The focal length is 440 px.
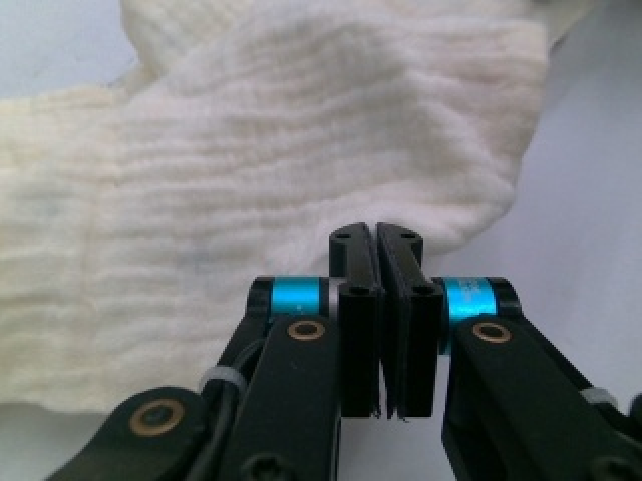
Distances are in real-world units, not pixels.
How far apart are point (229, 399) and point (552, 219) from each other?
15.0 centimetres

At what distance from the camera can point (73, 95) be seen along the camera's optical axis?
191mm

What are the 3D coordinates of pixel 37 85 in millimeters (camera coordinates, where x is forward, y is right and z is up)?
(199, -129, 71)

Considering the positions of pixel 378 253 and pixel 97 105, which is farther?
pixel 97 105

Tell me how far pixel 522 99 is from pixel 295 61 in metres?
0.09

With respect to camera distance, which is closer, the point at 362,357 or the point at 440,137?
the point at 362,357

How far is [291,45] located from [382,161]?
6.1 centimetres

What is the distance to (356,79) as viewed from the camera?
165 mm

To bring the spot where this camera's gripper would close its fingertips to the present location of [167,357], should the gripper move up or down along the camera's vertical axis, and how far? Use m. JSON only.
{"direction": "down", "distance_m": 0.023}

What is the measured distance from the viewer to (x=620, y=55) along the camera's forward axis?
8.73 inches

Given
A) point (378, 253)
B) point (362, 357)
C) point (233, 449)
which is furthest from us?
point (378, 253)

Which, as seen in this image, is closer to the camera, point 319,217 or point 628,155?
point 319,217

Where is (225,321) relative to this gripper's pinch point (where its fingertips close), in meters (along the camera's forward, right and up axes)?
(0.011, -0.039, -0.016)

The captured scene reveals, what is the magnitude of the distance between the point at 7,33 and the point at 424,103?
21.1cm

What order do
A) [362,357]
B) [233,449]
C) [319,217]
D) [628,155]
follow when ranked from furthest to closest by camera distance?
[628,155] → [319,217] → [362,357] → [233,449]

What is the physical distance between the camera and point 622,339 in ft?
0.47

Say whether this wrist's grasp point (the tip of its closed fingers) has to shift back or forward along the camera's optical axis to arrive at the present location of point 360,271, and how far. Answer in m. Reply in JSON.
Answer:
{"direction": "back", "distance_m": 0.028}

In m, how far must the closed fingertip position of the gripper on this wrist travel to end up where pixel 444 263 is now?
0.05

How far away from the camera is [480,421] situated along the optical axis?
64 millimetres

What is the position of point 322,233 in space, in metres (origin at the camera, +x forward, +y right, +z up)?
(0.141, 0.000, 0.002)

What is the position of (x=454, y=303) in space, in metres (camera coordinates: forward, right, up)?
(0.079, 0.024, -0.012)

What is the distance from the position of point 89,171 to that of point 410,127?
0.11 m

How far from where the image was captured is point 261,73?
172 millimetres

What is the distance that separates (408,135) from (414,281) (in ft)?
0.30

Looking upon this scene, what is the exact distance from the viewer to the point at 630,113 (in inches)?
7.86

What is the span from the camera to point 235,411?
61 millimetres

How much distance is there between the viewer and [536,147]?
186mm
